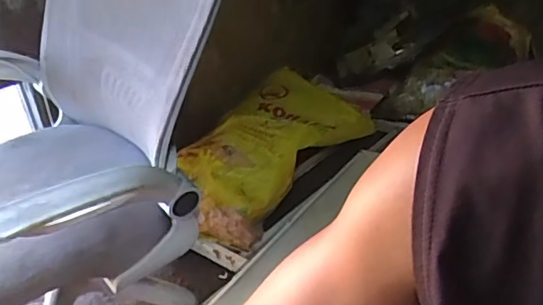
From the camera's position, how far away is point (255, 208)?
3.877ft

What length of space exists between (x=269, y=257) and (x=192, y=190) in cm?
33.5

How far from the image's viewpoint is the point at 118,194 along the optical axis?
28.66 inches

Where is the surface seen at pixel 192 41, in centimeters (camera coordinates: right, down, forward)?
(-11.6, -16.3, 76.9)

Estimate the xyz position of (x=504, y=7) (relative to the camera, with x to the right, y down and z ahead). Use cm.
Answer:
(76.9, -47.9, 173.3)

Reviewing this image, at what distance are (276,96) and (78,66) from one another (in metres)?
0.618

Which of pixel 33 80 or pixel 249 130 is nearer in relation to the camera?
pixel 33 80

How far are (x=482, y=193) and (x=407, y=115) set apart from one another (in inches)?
52.93

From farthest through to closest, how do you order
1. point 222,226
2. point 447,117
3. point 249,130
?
1. point 249,130
2. point 222,226
3. point 447,117

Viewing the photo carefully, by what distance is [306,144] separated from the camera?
4.274 feet

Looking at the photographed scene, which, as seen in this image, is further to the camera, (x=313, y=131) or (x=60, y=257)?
(x=313, y=131)

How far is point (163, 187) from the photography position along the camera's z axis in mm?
806

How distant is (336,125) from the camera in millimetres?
1396

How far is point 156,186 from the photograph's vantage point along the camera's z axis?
0.788 m

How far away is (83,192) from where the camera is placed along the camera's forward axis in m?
0.701

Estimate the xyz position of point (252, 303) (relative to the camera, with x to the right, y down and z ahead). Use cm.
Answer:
(-1.5, 11.7, 40.3)

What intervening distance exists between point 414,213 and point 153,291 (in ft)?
2.801

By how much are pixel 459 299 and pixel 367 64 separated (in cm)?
145.8

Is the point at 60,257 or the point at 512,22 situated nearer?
the point at 60,257

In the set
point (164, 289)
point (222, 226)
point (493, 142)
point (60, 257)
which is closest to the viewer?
point (493, 142)

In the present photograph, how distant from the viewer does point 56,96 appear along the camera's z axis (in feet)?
3.706

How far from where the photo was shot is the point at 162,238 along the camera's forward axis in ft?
2.991

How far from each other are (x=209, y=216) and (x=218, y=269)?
0.134 meters
